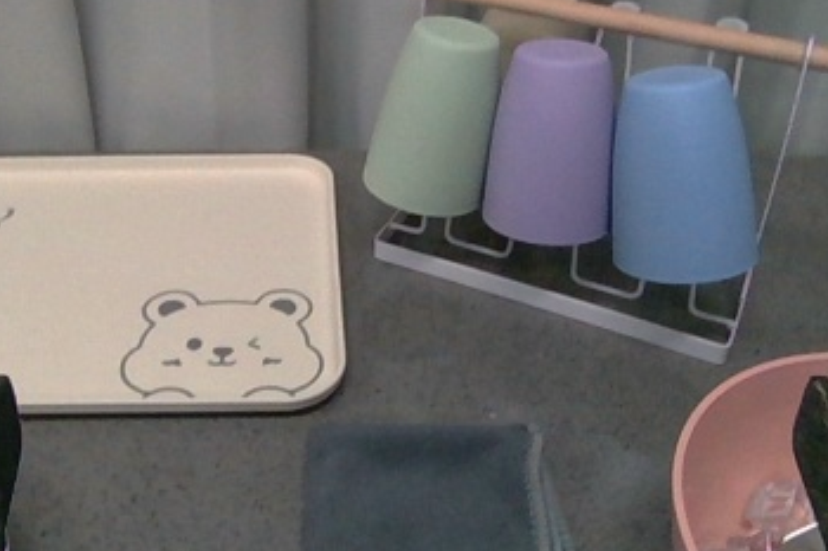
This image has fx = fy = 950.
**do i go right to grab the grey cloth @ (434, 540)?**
yes

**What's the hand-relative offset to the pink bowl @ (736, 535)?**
right: 17.4 cm; down: 26.1 cm; forward: 19.8 cm

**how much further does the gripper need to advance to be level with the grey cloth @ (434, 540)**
about 21.7 cm

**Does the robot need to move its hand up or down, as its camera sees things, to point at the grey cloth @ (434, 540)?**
down

